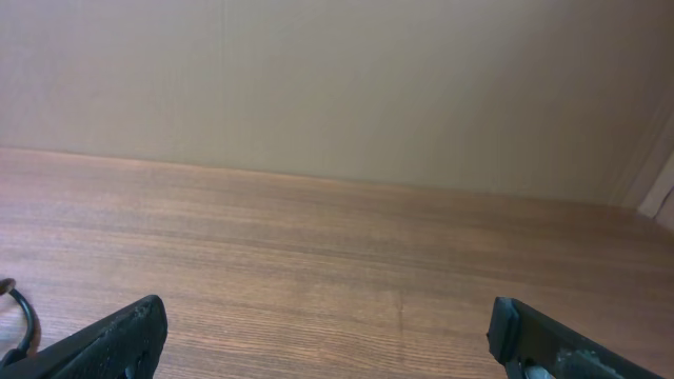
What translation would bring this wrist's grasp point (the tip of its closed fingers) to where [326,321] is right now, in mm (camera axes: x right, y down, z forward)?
(-6, 93, 235)

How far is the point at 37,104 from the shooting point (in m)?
0.612

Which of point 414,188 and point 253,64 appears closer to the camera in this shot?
point 253,64

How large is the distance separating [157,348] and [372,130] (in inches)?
21.35

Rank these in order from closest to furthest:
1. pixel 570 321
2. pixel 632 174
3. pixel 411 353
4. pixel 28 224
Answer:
pixel 411 353
pixel 570 321
pixel 28 224
pixel 632 174

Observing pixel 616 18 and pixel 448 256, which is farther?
pixel 616 18

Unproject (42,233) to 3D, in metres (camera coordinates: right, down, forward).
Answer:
(-0.359, 0.055, 0.417)

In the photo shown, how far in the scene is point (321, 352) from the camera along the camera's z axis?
29.7 cm

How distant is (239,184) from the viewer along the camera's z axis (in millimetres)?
583

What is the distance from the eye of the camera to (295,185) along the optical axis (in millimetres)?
596

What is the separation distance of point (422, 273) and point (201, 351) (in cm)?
25.2

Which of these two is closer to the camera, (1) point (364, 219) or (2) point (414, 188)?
(1) point (364, 219)

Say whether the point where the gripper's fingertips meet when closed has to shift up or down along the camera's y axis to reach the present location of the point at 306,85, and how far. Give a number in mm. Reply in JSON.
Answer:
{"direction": "up", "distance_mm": 208}

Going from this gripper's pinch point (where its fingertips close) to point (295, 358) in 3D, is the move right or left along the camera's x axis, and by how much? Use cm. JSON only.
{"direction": "left", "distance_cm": 3.2}

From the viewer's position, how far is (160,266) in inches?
14.91

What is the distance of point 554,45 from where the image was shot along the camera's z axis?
0.526 m

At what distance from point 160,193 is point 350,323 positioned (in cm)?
37.3

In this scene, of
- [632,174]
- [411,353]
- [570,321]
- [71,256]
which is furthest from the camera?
[632,174]

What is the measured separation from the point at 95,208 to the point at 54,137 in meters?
0.280

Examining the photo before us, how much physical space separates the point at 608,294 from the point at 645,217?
1.019 ft

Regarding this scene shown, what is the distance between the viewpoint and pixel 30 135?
0.638 m

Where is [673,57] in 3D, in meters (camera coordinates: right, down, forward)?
(0.523, -0.203, 0.523)

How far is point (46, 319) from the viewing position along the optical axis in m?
0.303

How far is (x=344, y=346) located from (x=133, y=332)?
0.844 ft

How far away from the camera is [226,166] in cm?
64.4

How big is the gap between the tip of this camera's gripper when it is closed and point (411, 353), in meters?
0.247

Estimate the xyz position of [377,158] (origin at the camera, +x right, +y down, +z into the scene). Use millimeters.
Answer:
(80, -55, 621)
